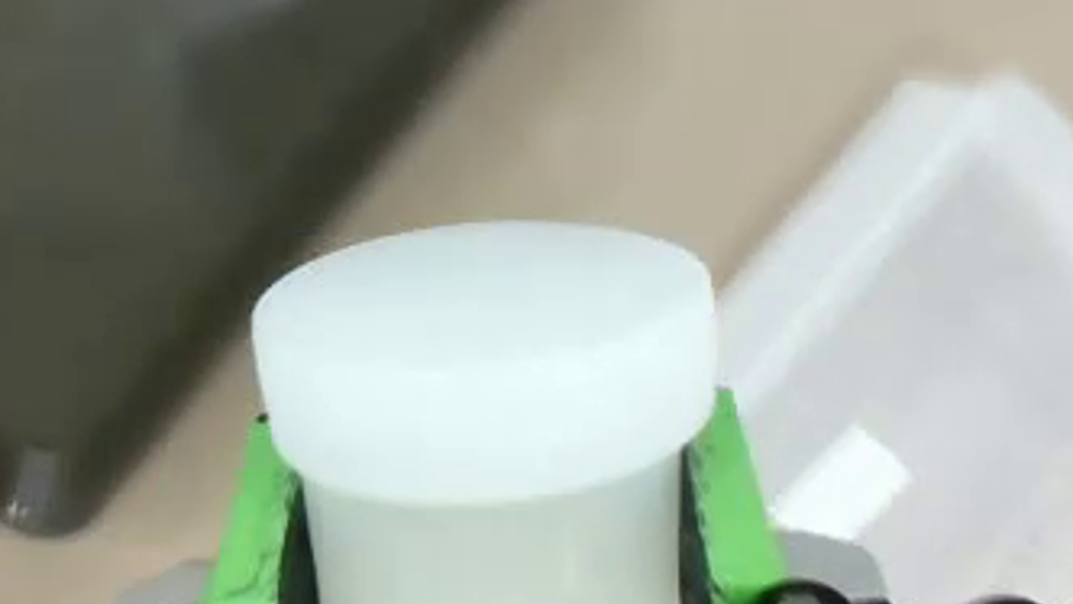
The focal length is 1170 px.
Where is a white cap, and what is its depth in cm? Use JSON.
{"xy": [473, 363], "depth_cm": 10.9}
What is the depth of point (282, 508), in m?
0.124
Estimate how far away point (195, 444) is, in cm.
42.3
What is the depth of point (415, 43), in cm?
38.5
